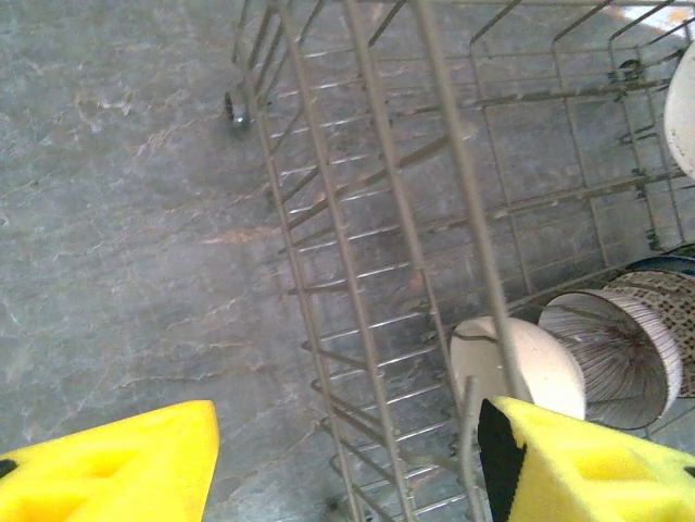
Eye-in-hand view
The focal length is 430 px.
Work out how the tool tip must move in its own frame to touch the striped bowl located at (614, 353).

It's 23.2 cm right, 16.1 cm down and 23.2 cm forward in the gripper's frame.

